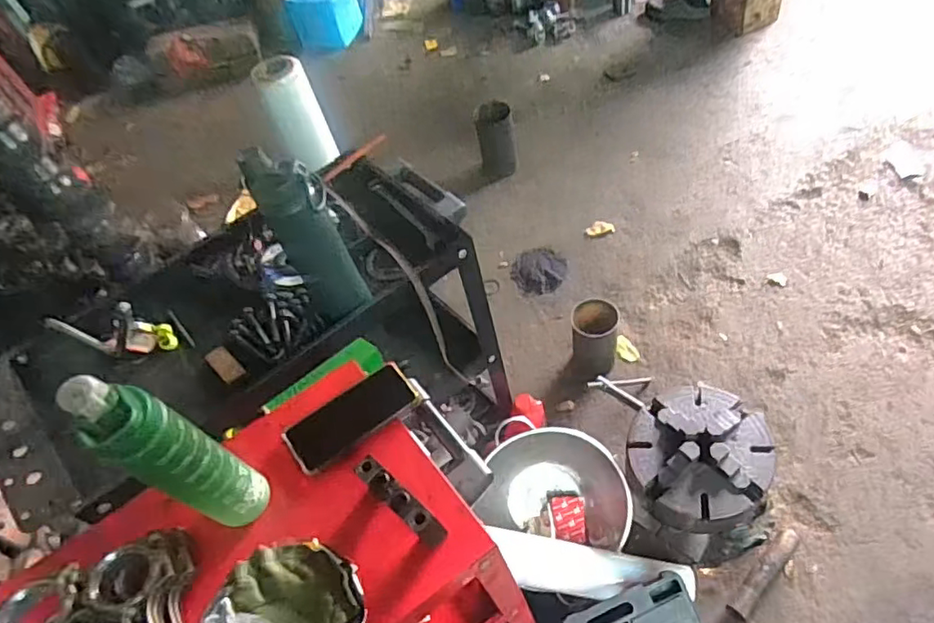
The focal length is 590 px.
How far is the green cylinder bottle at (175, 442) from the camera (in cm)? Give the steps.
Edge pixels: (57, 388), (267, 508)
Physical size: about 24.5 cm
Size in pixels = sqrt((267 - 57)^2 + (508 - 388)^2) = 242 px
Depth = focal length * physical size / size in pixels = 590 * 24.5 / 242 = 59.7 cm
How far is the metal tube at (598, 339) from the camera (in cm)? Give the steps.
Edge pixels: (595, 298), (595, 377)
Physical size: about 20.8 cm
Size in pixels = 377 - 298 = 79 px
Depth = focal length * physical size / size in pixels = 590 * 20.8 / 79 = 155.3 cm
